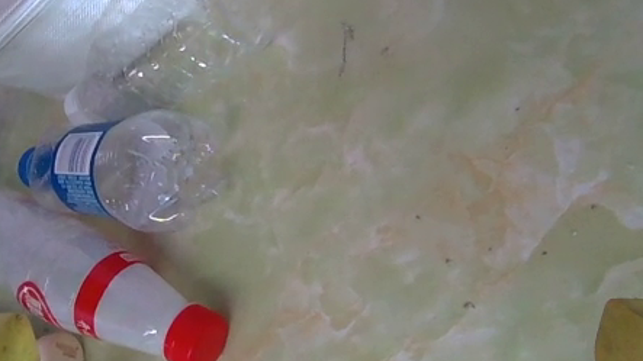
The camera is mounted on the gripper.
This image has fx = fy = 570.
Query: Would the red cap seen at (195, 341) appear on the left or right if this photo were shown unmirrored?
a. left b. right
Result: a
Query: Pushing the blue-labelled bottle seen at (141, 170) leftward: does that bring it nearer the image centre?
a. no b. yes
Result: a
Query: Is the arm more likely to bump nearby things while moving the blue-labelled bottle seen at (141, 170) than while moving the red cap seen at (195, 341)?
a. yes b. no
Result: a
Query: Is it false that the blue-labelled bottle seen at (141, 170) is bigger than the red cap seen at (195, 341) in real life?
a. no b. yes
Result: a
